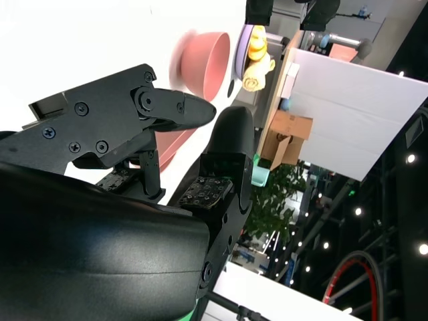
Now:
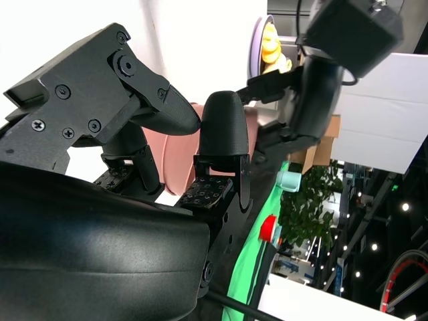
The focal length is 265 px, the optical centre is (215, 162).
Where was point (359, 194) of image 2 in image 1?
[319, 195]
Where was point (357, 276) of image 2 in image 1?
[307, 271]
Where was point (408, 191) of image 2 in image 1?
[362, 197]
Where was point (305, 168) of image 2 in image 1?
[274, 165]
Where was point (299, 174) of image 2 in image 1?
[268, 170]
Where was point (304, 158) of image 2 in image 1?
[274, 156]
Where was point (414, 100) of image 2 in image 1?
[379, 115]
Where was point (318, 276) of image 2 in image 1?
[272, 268]
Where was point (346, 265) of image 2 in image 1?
[299, 259]
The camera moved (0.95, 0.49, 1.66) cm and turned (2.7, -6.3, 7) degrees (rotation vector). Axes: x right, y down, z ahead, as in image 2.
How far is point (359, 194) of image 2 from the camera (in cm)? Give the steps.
In image 1: (319, 195)
Lens distortion: small
With the camera's turn undone = (319, 195) rotated by (-2.7, 6.3, -7) degrees = (359, 194)
Parallax in x = 359 − 359 = 0 px, too small to triangulate
Depth by eye ≈ 438.3 cm
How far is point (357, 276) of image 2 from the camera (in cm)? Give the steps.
In image 1: (307, 271)
Lens distortion: small
With the camera's turn undone = (307, 271) rotated by (-2.7, 6.3, -7) degrees = (358, 277)
Parallax in x = 358 − 357 = 1 px, too small to triangulate
Depth by eye ≈ 454.0 cm
